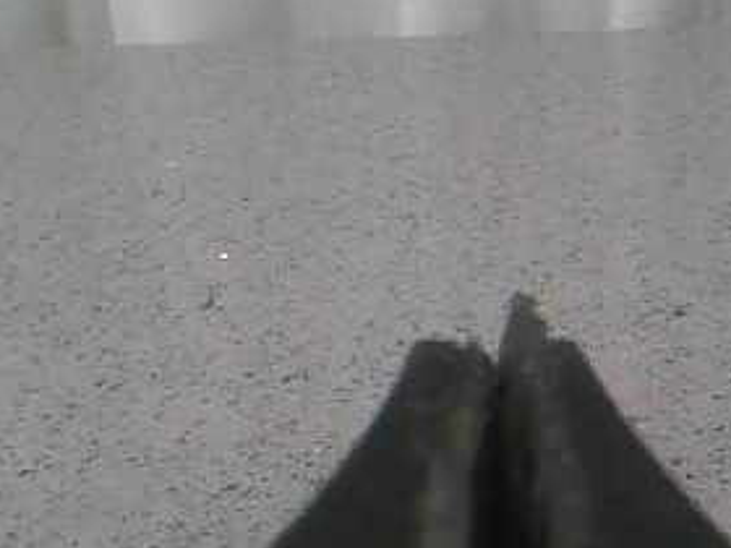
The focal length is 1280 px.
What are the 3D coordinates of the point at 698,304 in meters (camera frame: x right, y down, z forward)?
(0.126, 0.012, 0.481)

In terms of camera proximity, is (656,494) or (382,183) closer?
(656,494)

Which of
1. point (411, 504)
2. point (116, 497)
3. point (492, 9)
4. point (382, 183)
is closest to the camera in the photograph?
point (411, 504)

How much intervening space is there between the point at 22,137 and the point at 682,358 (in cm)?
37.6

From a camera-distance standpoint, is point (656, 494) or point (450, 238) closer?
point (656, 494)

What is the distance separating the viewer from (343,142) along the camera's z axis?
641 millimetres

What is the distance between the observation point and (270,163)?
624mm

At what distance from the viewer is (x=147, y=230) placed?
568mm

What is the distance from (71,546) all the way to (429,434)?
1.024 ft

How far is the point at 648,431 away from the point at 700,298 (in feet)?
0.289

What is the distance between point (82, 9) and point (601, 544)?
30.19 inches

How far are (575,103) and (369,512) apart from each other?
599mm

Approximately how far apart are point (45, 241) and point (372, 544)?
1.650 feet

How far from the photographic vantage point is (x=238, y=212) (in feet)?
1.896

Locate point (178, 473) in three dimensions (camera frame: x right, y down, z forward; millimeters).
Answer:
(-57, 61, 418)

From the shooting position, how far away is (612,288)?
495 millimetres

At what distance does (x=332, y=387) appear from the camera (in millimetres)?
453

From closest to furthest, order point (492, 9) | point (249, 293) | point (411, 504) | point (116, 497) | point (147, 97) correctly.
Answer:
point (411, 504) → point (116, 497) → point (249, 293) → point (147, 97) → point (492, 9)

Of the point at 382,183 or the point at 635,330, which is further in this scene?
the point at 382,183

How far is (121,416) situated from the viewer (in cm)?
44.9

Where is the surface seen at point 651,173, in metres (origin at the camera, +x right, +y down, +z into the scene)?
(0.133, -0.046, 0.584)

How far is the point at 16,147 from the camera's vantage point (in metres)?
0.659

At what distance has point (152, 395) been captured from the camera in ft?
1.503
